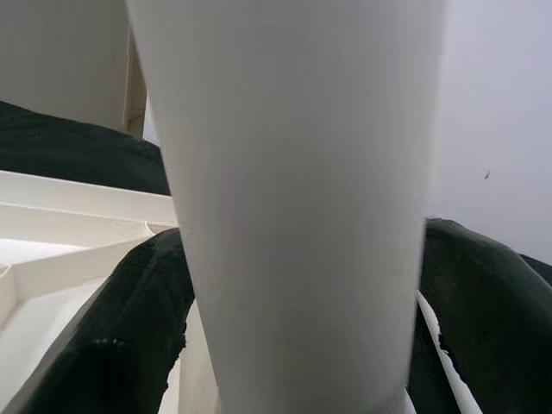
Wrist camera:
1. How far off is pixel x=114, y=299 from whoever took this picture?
6.2cm
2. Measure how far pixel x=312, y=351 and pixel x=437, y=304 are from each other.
3.5cm
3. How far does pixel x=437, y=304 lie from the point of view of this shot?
7.9cm
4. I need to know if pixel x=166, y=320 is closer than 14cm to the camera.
yes
